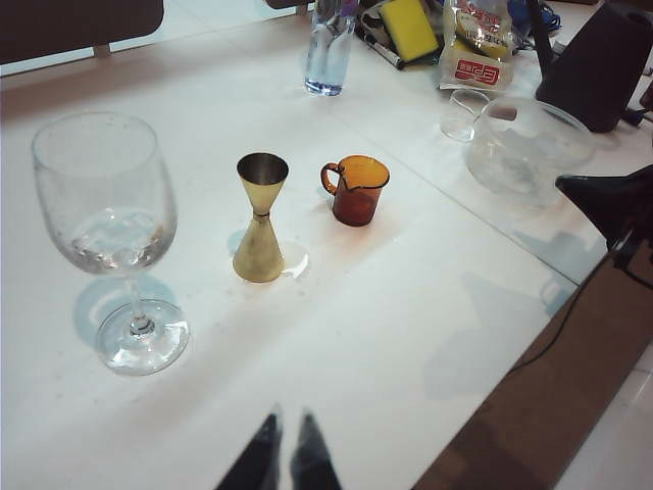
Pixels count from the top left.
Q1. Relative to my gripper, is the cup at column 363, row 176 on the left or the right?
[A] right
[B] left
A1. A

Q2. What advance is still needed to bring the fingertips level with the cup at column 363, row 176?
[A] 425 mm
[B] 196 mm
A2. A

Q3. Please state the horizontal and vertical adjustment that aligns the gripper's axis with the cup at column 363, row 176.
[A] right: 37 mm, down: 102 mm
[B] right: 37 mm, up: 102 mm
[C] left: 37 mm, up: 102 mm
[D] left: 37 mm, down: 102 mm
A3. A

